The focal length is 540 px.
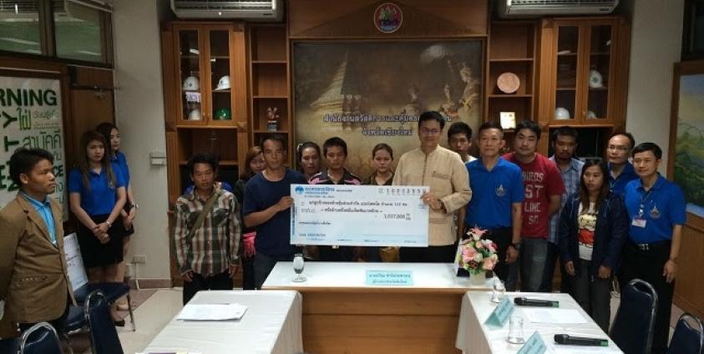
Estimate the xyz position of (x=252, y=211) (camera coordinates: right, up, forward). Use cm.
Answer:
(-62, -22, 340)

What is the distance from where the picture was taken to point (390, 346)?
3.30 m

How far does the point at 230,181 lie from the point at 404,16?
2.21 m

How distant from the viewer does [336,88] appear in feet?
16.9

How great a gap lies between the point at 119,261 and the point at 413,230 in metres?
2.48

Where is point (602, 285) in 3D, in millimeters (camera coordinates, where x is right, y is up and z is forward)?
(1537, -663, 3336)

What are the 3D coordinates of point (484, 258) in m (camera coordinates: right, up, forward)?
(0.73, -0.45, 2.98)

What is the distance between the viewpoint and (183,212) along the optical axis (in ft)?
10.6

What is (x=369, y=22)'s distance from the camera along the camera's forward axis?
4902mm

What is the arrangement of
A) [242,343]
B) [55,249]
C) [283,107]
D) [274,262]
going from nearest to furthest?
[242,343] → [55,249] → [274,262] → [283,107]

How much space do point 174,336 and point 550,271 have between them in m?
2.55

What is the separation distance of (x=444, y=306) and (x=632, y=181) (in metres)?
1.41

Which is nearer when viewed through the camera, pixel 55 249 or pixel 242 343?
pixel 242 343

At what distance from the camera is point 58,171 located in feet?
13.6

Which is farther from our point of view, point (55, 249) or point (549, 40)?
point (549, 40)

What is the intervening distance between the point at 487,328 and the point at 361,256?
5.36ft

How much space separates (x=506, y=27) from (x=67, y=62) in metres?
3.82

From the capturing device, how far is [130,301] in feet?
14.2

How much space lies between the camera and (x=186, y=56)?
4969mm

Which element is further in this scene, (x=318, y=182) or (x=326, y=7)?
(x=326, y=7)

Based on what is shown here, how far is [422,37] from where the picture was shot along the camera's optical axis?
193 inches

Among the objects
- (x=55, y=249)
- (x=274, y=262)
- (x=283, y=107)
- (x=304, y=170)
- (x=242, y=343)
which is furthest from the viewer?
(x=283, y=107)

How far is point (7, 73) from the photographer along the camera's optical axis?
3.60 meters
